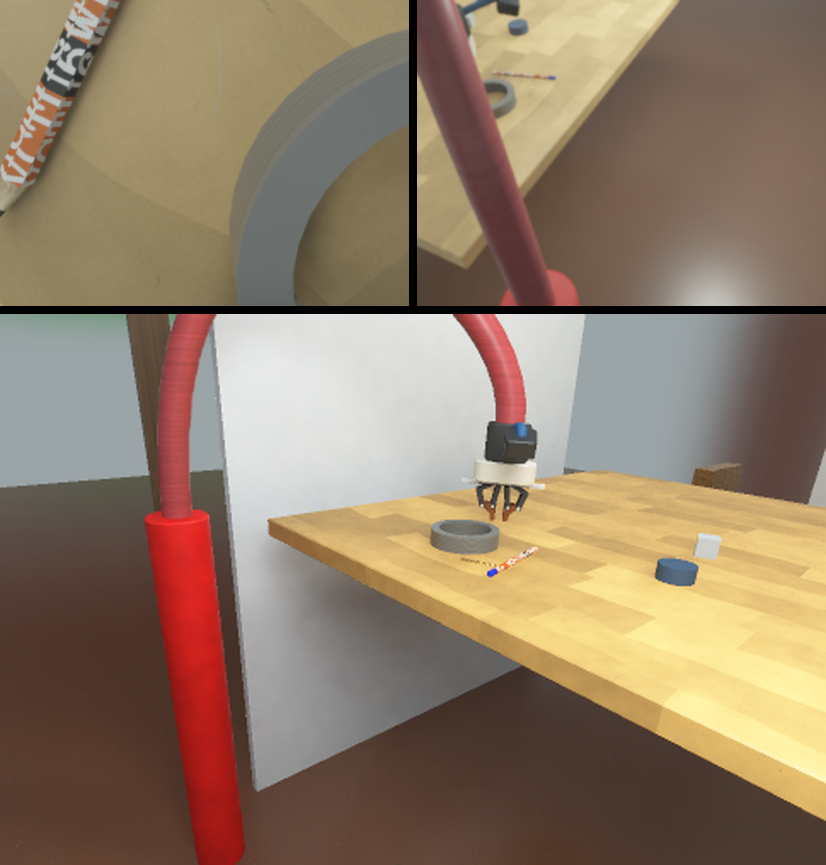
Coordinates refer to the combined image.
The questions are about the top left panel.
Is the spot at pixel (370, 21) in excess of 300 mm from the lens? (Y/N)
N

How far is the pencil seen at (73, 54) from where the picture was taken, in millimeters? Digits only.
135

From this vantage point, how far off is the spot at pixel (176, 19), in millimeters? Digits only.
141

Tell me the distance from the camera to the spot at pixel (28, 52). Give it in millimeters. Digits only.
142

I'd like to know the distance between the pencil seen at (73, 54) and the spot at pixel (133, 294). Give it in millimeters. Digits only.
66

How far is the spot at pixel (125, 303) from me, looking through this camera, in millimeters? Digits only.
164

